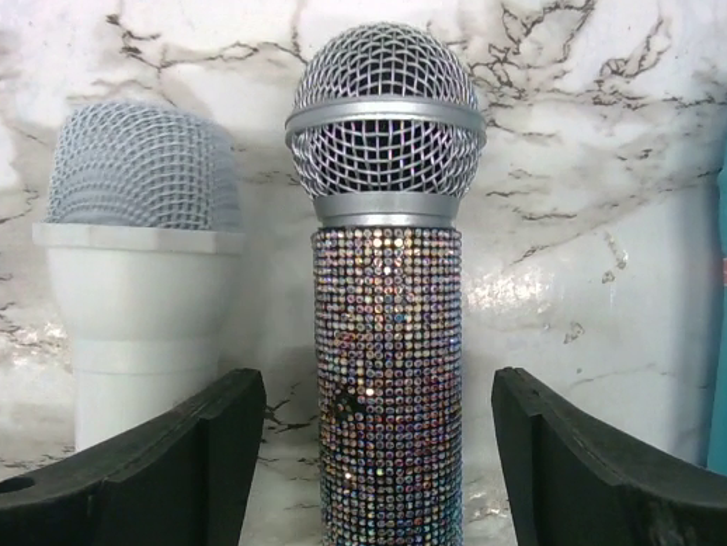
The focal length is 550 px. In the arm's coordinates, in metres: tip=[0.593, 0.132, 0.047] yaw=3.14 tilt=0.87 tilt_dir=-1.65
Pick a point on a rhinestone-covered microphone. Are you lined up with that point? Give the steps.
Rhinestone-covered microphone: at (386, 390)
Where the gripper would land if it went straight down: (378, 381)
Gap right in the picture ≈ 0.001 m
Gap up in the picture ≈ 0.001 m
Picture right, in the arm's axes = (cos(yaw), sin(yaw)) = (cos(3.14), sin(3.14)) = (-1.000, 0.002)
Picture up, in the arm's axes = (-sin(yaw), cos(yaw)) = (-0.002, -1.000)
Move = gap right · picture right + gap up · picture up = 0.001 · (-1.000, 0.002) + 0.001 · (-0.002, -1.000) = (-0.001, -0.001) m
New position = tip + move = (0.593, 0.132) + (-0.001, -0.001) = (0.592, 0.131) m
Length of the move = √((-0.001)² + (-0.001)²) = 0.001 m
Lined up (within 0.02 m)? 0.001 < 0.02, so yes
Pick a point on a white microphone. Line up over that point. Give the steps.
White microphone: at (138, 278)
Where the gripper would land if it went straight down: (378, 381)
Gap right in the picture ≈ -0.054 m
Gap up in the picture ≈ 0.027 m
Picture right, in the arm's axes = (cos(yaw), sin(yaw)) = (cos(3.14), sin(3.14)) = (-1.000, 0.002)
Picture up, in the arm's axes = (-sin(yaw), cos(yaw)) = (-0.002, -1.000)
Move = gap right · picture right + gap up · picture up = -0.054 · (-1.000, 0.002) + 0.027 · (-0.002, -1.000) = (0.054, -0.027) m
New position = tip + move = (0.593, 0.132) + (0.054, -0.027) = (0.647, 0.105) m
Length of the move = √(0.054² + (-0.027)²) = 0.060 m
Lined up before moving (within 0.02 m)? 0.060 ≥ 0.02, so no
